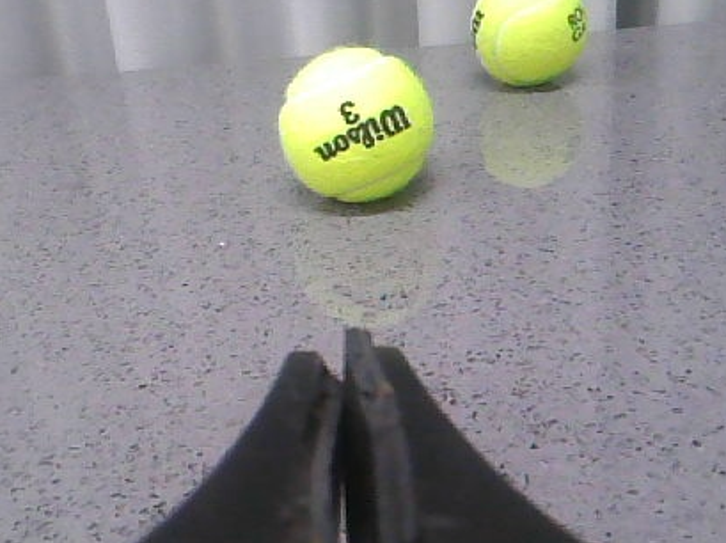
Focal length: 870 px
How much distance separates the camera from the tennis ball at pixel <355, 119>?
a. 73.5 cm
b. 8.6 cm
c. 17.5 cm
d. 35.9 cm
d
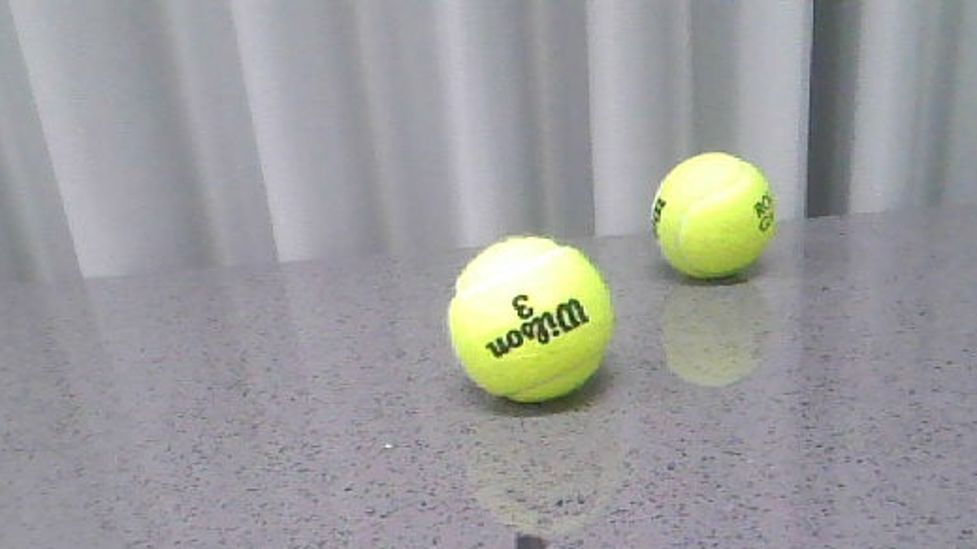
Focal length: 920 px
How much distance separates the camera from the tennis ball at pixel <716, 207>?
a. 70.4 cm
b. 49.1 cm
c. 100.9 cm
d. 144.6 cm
b
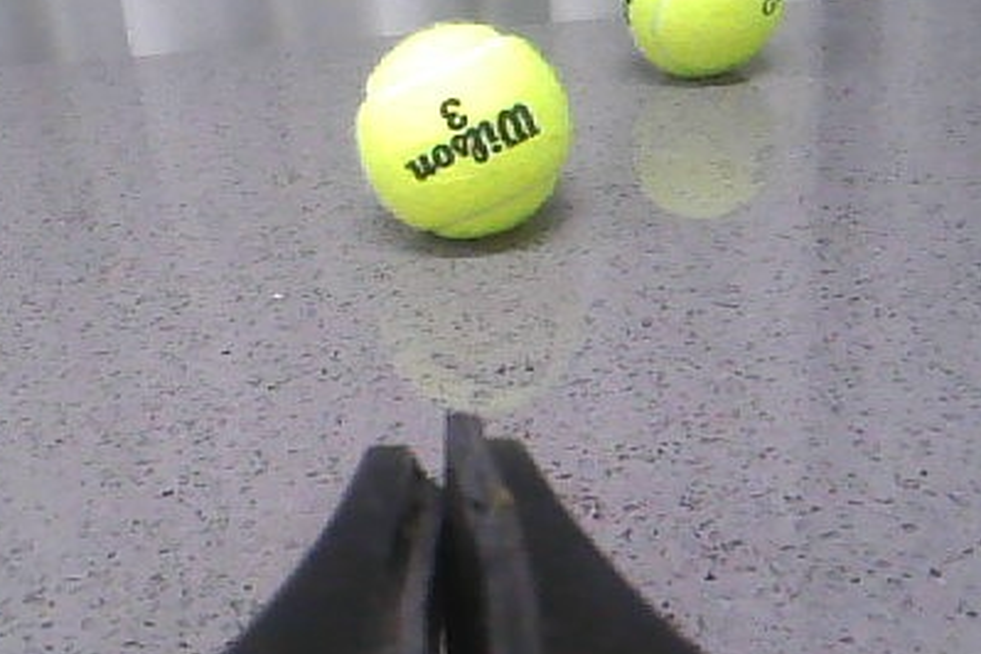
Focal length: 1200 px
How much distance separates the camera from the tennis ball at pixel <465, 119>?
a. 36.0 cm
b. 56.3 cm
a
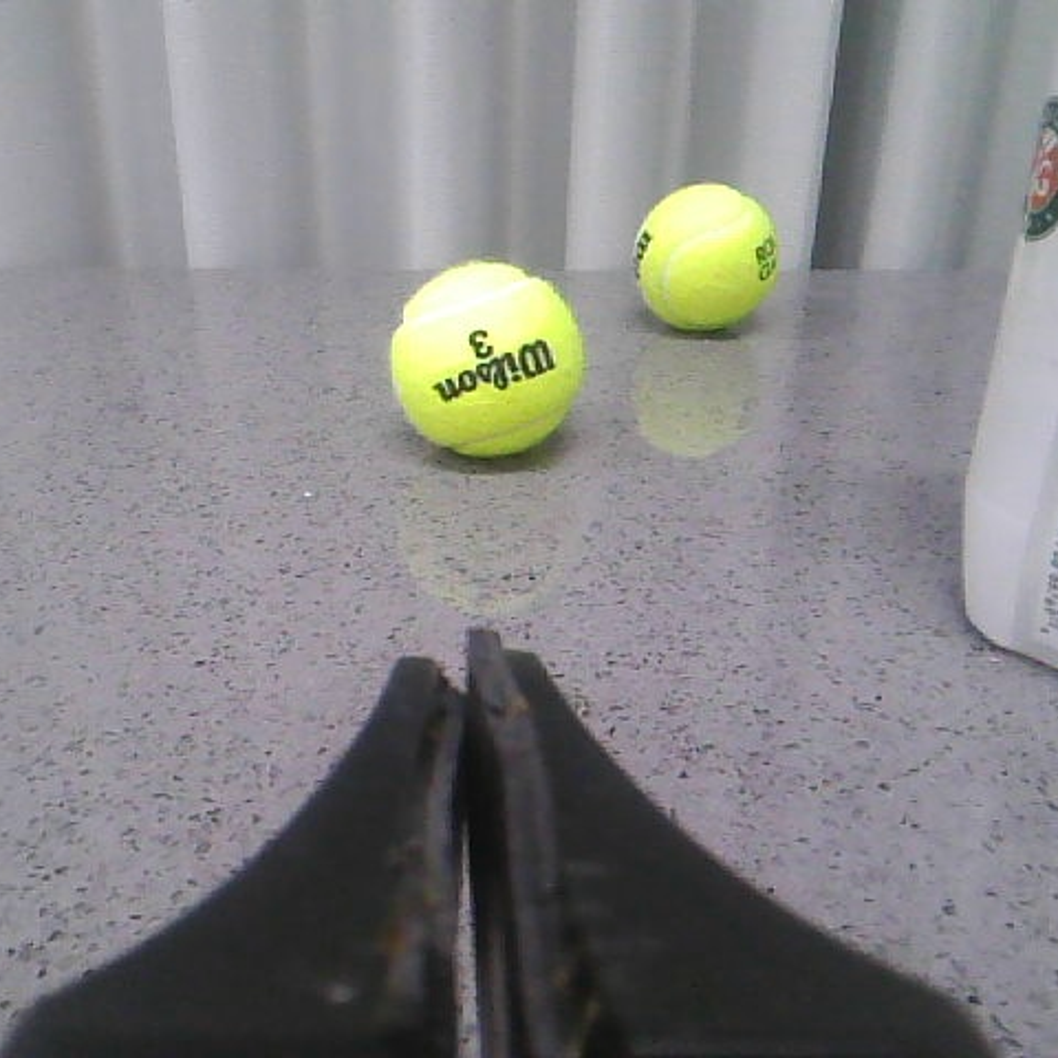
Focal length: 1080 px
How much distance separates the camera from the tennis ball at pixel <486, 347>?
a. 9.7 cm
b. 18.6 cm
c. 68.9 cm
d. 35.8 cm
d
